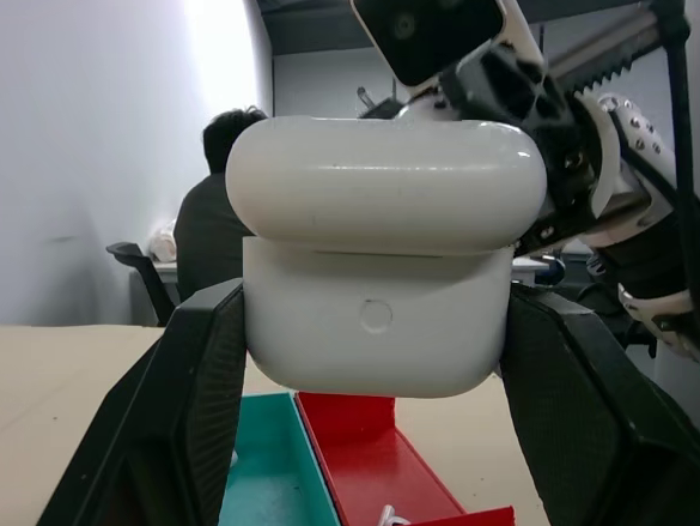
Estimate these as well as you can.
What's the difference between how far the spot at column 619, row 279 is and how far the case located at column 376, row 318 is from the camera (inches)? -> Something like 7.2 in.
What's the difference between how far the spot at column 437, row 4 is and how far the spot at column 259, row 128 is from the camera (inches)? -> Something like 2.9 in.
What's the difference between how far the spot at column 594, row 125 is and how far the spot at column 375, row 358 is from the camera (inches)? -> Something like 2.1 in.
